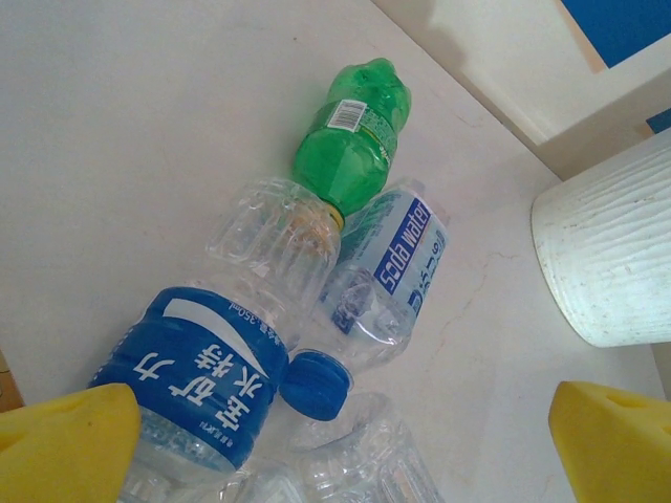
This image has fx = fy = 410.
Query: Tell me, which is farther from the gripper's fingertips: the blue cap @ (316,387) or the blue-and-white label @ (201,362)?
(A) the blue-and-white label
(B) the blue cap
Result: B
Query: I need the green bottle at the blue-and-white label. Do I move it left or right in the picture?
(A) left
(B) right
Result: A
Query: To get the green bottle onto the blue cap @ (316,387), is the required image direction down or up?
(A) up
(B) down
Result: B
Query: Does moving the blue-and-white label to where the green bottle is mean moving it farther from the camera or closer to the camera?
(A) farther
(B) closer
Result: A
